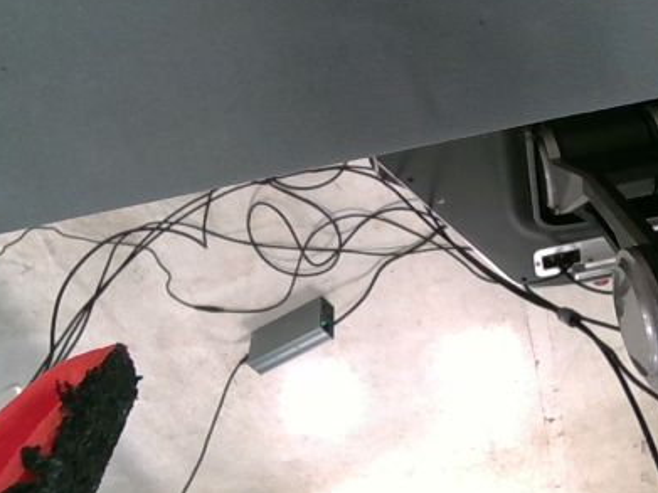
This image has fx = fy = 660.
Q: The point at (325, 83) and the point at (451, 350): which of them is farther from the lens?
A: point at (451, 350)
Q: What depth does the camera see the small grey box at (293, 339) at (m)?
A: 1.325
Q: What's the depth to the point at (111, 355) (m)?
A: 0.088
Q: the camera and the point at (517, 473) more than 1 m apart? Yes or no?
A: Yes.
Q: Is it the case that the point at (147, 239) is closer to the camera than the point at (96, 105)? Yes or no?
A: No.
